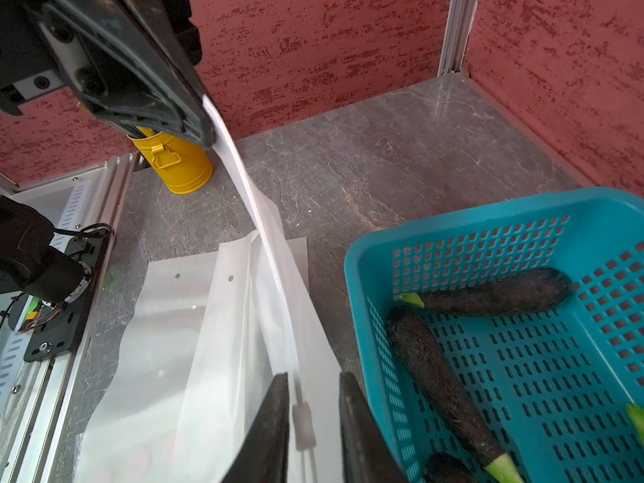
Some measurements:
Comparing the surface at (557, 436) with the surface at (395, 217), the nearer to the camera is the surface at (557, 436).
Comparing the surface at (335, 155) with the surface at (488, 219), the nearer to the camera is the surface at (488, 219).
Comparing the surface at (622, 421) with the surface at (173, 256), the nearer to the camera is the surface at (622, 421).
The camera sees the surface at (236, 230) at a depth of 0.430 m.
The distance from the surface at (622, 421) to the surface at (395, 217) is 0.280 m.
